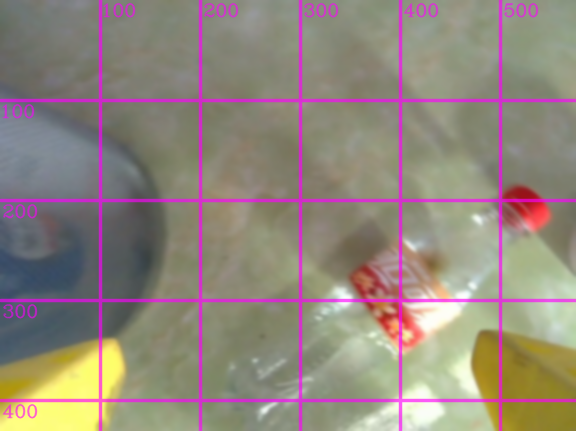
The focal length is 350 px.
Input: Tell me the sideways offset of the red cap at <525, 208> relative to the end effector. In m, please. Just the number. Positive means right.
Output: 0.143
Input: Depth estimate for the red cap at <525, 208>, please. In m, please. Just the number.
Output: 0.215
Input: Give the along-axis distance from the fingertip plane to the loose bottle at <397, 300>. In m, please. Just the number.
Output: 0.100
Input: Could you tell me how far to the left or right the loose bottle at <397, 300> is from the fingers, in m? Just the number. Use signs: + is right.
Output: 0.062
